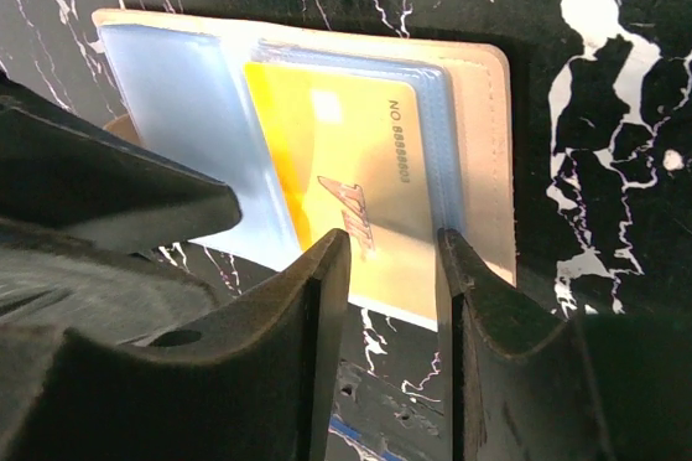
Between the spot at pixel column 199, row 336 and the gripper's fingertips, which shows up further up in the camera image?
The gripper's fingertips
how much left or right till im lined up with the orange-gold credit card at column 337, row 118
Left: 1.3 cm
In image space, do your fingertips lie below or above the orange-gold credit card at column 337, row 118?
Below
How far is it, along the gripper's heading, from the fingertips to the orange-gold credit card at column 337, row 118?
Approximately 2.2 cm
